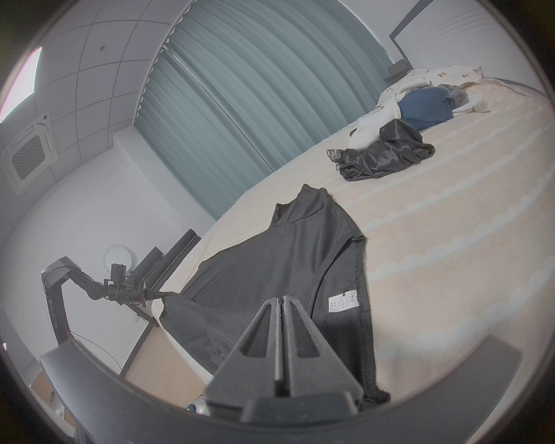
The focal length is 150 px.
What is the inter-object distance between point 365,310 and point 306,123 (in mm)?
1603

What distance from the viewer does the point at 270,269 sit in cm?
26.6

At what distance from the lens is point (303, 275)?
0.202 m

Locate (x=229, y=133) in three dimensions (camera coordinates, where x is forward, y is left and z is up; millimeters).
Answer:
(1575, 557, 1049)

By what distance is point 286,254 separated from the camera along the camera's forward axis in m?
0.269

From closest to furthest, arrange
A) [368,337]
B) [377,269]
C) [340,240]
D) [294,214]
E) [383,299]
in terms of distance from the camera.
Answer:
[368,337] < [383,299] < [377,269] < [340,240] < [294,214]

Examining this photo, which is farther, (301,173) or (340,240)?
(301,173)

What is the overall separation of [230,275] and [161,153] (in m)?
2.869

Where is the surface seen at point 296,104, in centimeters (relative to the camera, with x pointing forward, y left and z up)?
(121.0, -18.9, 112.9)

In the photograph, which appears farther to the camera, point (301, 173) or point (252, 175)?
point (252, 175)

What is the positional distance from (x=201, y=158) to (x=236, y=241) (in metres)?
1.932

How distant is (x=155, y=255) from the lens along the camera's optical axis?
1.834 metres

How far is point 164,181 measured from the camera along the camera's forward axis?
2.180 m

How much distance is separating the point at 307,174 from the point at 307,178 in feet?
0.183

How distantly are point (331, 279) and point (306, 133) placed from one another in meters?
1.555

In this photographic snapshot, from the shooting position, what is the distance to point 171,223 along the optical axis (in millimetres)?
2201

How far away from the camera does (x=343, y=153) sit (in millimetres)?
330

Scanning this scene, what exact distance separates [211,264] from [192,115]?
203.2cm

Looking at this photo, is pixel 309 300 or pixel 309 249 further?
pixel 309 249

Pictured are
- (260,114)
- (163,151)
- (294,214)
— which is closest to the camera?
(294,214)

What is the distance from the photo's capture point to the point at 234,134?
61.77 inches

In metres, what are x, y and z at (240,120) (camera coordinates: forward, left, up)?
(1.446, 0.401, 1.132)

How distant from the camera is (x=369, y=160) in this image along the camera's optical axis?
26.9 centimetres
